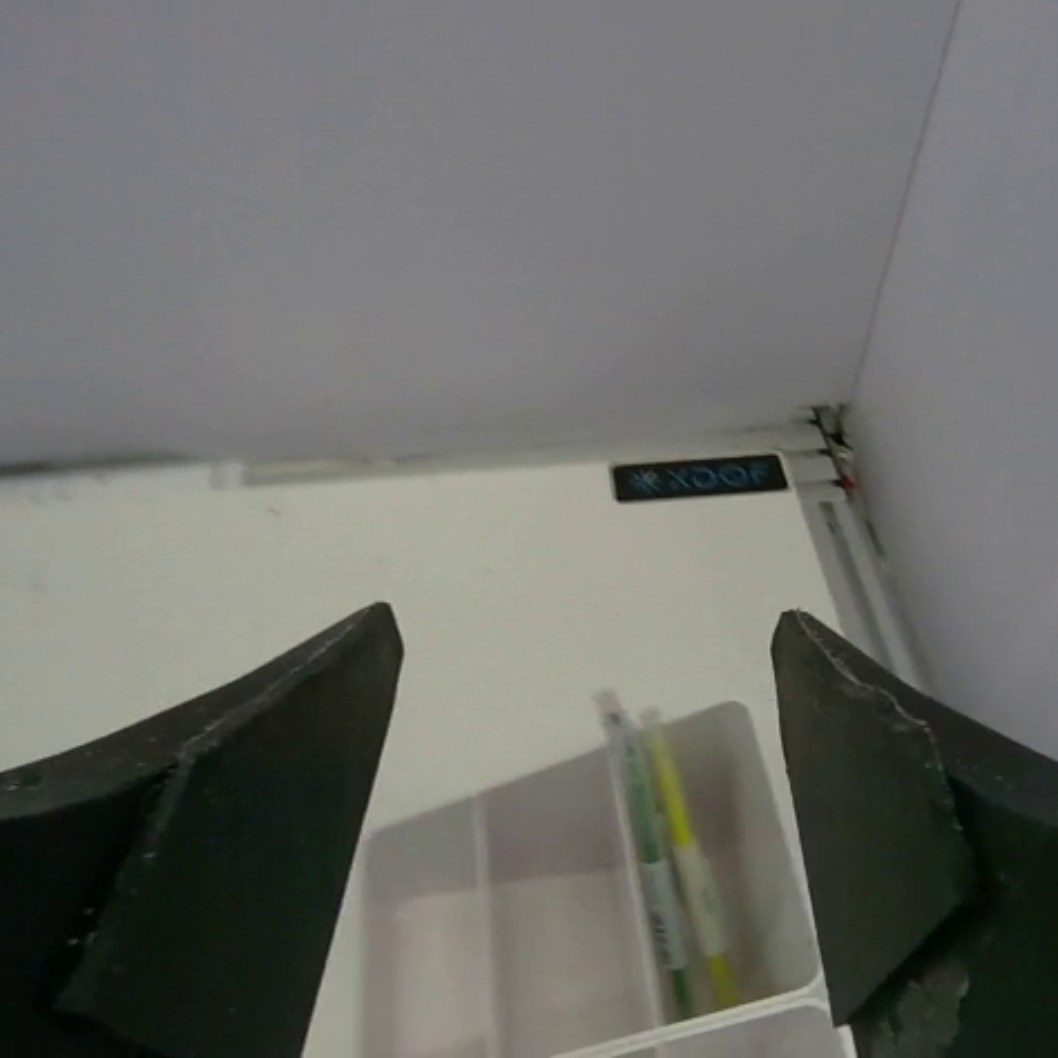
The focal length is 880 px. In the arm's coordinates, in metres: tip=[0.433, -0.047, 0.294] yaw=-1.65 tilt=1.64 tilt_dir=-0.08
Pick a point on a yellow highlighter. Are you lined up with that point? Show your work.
Yellow highlighter: pixel (701, 900)
Spot straight below the gripper: (615, 1041)
Offset right in the picture ≈ 0.033 m
Offset up in the picture ≈ 0.031 m
Picture right, in the arm's axes = (cos(yaw), sin(yaw)) = (cos(-1.65), sin(-1.65)) = (-0.079, -0.997)
Picture up, in the arm's axes = (-sin(yaw), cos(yaw)) = (0.997, -0.079)
Move = offset right × picture right + offset up × picture up = 0.033 × (-0.079, -0.997) + 0.031 × (0.997, -0.079) = (0.028, -0.035) m
New position = tip + move = (0.433, -0.047) + (0.028, -0.035) = (0.461, -0.082) m
Length of the move = √(0.028² + (-0.035)²) = 0.045 m
Lined up (within 0.02 m)? 0.045 ≥ 0.02, so no
